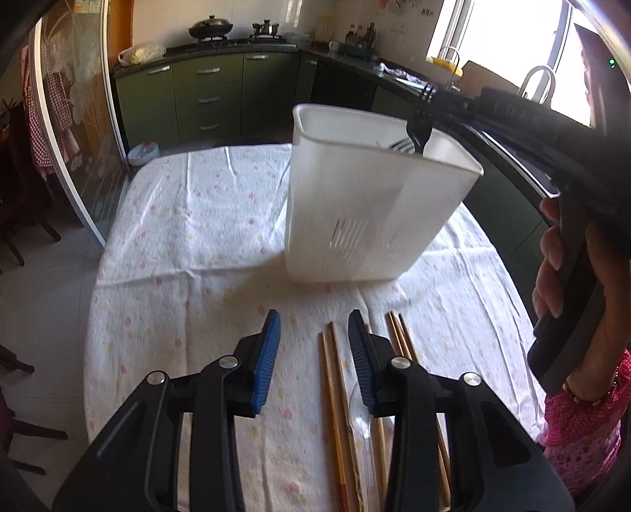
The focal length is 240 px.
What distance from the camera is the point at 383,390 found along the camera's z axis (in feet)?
0.235

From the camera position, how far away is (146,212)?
27.0cm

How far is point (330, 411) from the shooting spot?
176 millimetres

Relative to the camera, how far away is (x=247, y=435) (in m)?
0.152

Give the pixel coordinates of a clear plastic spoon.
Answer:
(361, 422)

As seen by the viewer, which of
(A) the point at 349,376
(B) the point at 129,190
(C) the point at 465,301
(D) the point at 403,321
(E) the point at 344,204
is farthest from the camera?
(B) the point at 129,190

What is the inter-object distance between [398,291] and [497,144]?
0.653 metres

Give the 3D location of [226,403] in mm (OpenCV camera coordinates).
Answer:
(-27, 46, 63)

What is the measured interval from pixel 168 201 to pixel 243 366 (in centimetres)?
29.5

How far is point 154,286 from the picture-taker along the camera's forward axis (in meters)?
0.214

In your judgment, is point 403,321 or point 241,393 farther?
point 403,321

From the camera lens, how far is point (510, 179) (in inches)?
18.08

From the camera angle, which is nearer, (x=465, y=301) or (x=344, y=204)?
(x=344, y=204)

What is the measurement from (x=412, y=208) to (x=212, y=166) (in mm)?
313

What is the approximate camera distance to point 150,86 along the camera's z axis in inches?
38.66

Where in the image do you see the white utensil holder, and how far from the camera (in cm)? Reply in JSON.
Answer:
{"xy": [371, 205], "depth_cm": 16.1}

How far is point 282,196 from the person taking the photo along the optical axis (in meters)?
0.319

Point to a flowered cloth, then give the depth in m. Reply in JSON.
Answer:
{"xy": [189, 221], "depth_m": 0.270}

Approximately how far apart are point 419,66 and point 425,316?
1.596 m

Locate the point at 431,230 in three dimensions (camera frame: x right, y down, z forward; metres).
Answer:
(0.104, -0.024, 0.196)
